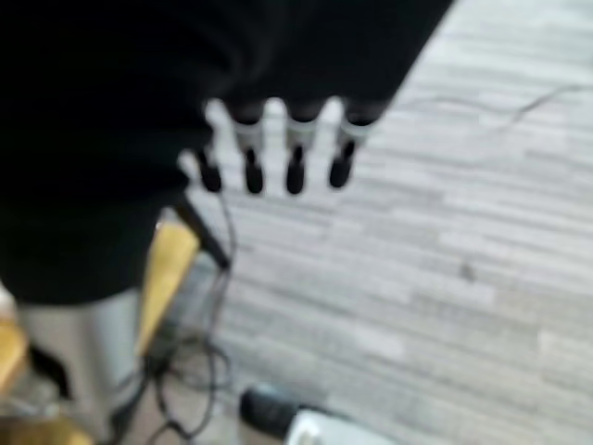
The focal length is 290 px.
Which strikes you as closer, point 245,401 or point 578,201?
point 245,401

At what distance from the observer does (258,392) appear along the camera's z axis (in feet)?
1.572

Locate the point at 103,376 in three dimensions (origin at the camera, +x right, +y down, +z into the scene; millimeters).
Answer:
(-64, 50, 103)

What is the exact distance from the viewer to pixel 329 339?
532 millimetres

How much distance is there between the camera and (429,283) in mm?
566

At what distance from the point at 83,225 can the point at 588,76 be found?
127.6 centimetres

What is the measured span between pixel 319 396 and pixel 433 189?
511mm

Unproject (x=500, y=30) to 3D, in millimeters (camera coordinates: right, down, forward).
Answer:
(737, -697, 985)

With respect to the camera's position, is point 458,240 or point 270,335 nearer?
point 270,335

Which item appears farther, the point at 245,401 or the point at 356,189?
the point at 356,189

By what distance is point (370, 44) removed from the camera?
0.071m

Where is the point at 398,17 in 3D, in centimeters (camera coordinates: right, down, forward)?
(2.6, -5.0, 6.7)

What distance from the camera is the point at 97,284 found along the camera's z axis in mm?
73

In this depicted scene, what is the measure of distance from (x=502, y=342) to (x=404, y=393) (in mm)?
193

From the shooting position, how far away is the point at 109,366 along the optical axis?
10.3 cm

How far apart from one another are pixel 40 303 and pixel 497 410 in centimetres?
60.1

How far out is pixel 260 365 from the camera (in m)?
0.521

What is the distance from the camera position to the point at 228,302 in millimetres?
590

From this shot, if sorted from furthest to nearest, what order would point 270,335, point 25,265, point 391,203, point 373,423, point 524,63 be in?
1. point 524,63
2. point 391,203
3. point 270,335
4. point 373,423
5. point 25,265

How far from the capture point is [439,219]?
63.7cm

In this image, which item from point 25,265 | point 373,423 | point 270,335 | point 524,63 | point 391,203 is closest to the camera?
point 25,265

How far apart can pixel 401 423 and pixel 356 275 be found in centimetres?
25.3

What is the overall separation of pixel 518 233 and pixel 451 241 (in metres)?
0.134
